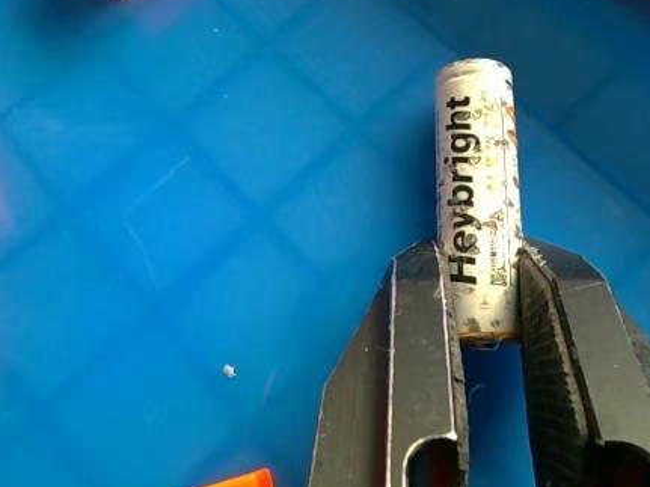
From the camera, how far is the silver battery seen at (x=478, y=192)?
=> about 0.10 m
